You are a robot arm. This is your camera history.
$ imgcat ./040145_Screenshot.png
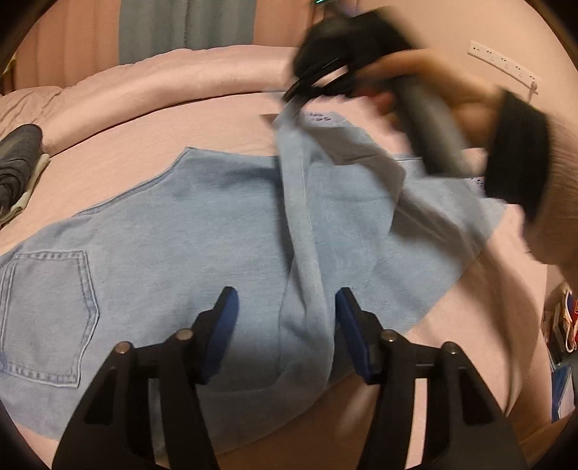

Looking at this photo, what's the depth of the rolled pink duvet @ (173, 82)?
around 324 millimeters
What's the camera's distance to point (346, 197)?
around 175 millimeters
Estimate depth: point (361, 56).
around 102 millimeters
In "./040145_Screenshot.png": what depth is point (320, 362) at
around 92 millimeters
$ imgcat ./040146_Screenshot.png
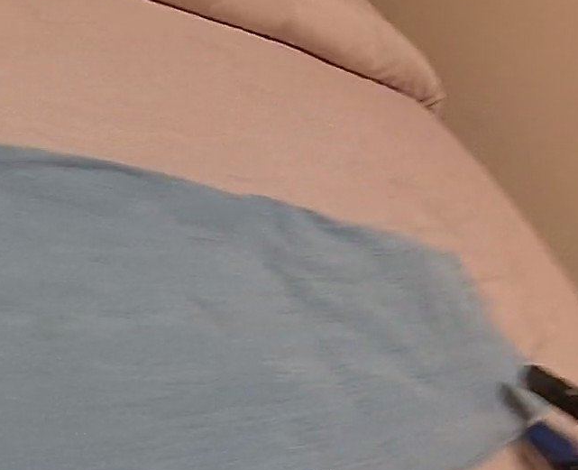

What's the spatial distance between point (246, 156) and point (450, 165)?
around 399 millimeters
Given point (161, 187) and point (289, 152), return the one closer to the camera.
point (161, 187)
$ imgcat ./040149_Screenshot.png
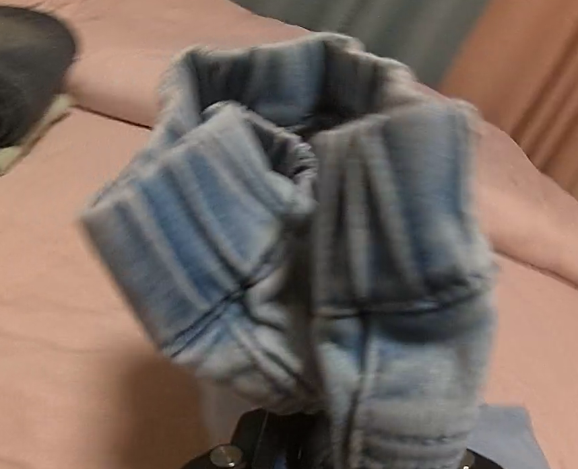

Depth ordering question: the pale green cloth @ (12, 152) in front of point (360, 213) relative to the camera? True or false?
false
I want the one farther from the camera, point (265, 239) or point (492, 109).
point (492, 109)
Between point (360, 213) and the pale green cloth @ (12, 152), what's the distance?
around 403 millimeters
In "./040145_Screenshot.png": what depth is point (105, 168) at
around 213 millimeters
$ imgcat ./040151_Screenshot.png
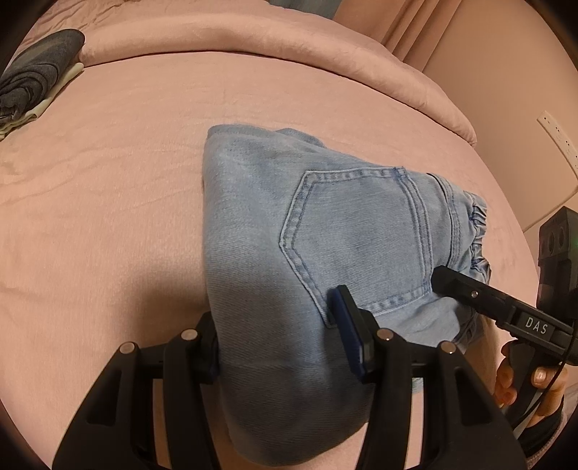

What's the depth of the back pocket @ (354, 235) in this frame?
around 135 millimeters
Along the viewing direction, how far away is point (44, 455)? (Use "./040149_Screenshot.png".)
around 168 millimeters
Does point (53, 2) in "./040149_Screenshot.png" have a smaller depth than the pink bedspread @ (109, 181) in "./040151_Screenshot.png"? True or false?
false
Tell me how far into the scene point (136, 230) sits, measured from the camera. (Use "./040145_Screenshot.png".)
around 129 millimeters
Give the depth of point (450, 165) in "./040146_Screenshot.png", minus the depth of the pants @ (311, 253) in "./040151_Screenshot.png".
548 millimeters
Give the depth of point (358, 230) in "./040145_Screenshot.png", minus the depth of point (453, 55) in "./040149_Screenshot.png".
-1038 millimeters
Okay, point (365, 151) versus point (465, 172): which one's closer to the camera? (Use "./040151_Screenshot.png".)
point (365, 151)
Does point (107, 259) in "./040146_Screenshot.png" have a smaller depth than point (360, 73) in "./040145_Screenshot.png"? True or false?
false
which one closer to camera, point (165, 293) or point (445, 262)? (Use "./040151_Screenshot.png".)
point (165, 293)
